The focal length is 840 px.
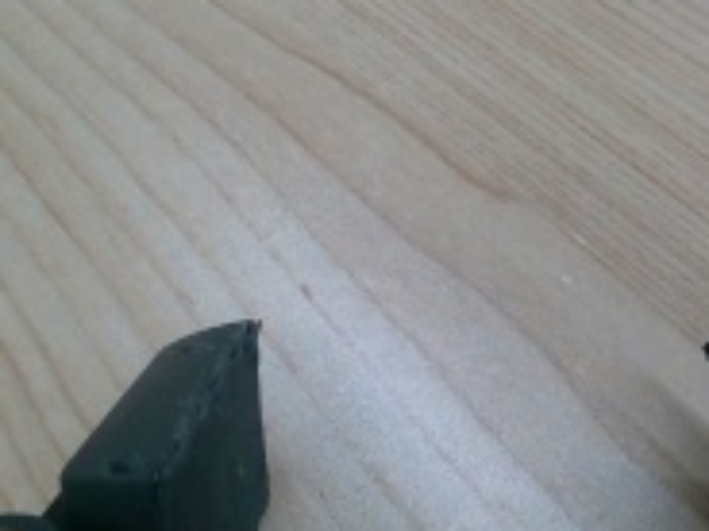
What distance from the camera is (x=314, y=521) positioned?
10.4 cm

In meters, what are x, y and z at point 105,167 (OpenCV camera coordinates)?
(-0.040, -0.016, 0.141)

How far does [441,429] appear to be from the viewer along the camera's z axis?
0.360ft

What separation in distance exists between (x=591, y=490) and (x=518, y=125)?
2.53 inches

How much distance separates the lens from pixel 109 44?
0.159 m

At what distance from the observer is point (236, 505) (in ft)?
0.268

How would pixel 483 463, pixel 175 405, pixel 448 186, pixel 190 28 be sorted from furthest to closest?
pixel 190 28 → pixel 448 186 → pixel 483 463 → pixel 175 405

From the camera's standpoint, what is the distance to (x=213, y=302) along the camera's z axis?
0.408ft

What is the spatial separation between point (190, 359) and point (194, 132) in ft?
0.227

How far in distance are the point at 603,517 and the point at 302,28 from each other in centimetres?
10.2

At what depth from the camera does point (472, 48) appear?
0.152 meters

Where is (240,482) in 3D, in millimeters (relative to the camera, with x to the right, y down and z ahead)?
(-11, 22, 83)

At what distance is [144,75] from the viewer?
0.153m

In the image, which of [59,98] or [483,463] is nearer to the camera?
[483,463]

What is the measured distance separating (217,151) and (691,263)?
7.7 cm

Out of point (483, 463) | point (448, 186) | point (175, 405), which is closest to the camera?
point (175, 405)

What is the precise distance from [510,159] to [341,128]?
2.9 centimetres

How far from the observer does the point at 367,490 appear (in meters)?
0.106

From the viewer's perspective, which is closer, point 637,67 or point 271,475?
point 271,475

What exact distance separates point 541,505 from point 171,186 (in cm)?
7.6

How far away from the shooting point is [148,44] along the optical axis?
0.518 ft

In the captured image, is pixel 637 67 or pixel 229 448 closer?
pixel 229 448

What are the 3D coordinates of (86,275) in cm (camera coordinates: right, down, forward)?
(-4.0, 0.2, 12.9)
